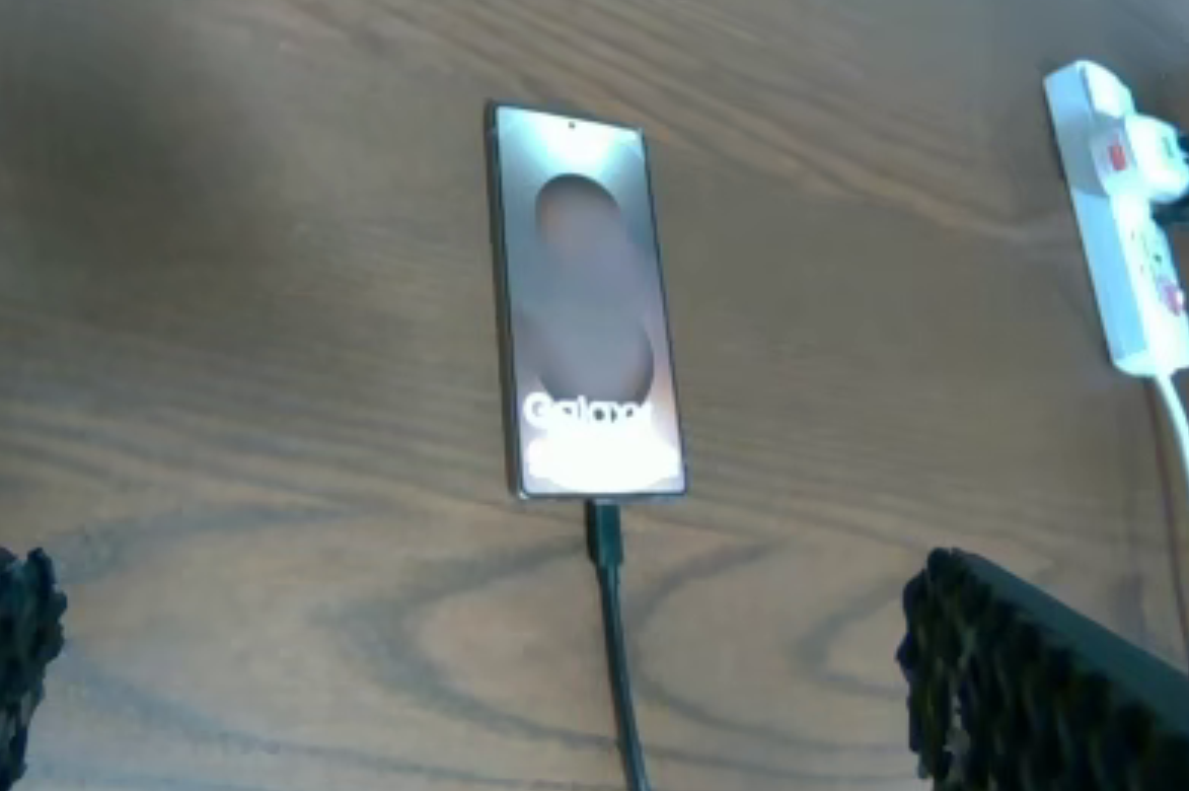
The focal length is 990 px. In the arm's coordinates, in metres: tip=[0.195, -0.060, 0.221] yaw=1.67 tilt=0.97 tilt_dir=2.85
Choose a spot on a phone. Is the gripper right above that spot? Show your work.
Phone: at (573, 214)
Going straight down, the gripper lands at: (85, 653)
Error right in the picture ≈ 0.165 m
Error up in the picture ≈ 0.174 m
Picture right, in the arm's axes = (cos(yaw), sin(yaw)) = (cos(1.67), sin(1.67)) = (-0.099, 0.995)
Picture up, in the arm's axes = (-sin(yaw), cos(yaw)) = (-0.995, -0.099)
Move = error right × picture right + error up × picture up = 0.165 × (-0.099, 0.995) + 0.174 × (-0.995, -0.099) = (-0.189, 0.147) m
New position = tip + move = (0.195, -0.060) + (-0.189, 0.147) = (0.006, 0.087) m
Distance to move = √((-0.189)² + 0.147²) = 0.239 m
Lined up (within 0.02 m)? 0.239 ≥ 0.02, so no
